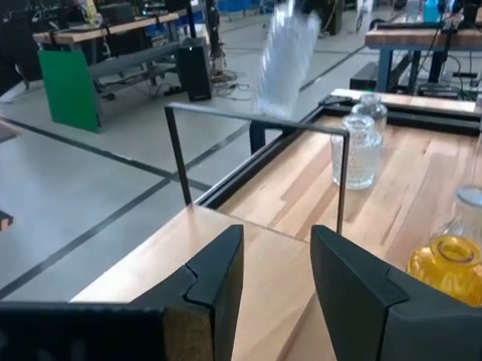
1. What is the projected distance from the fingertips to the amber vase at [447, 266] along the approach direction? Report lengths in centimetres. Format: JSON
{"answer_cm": 11.5}
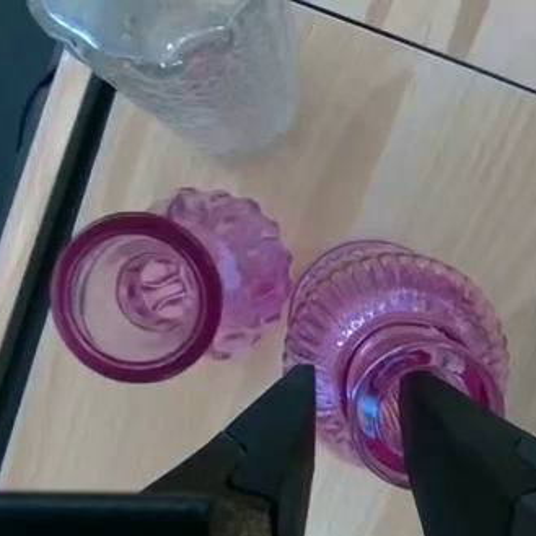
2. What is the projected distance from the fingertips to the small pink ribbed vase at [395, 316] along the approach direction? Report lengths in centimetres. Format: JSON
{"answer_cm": 1.3}
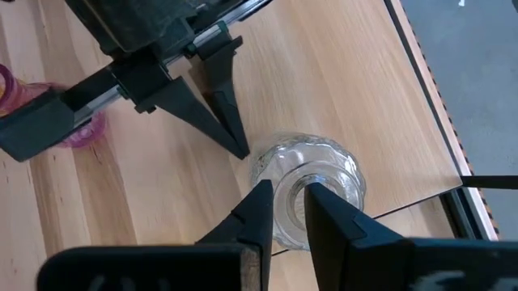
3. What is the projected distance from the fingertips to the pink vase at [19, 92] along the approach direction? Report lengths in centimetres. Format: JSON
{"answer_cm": 8.7}
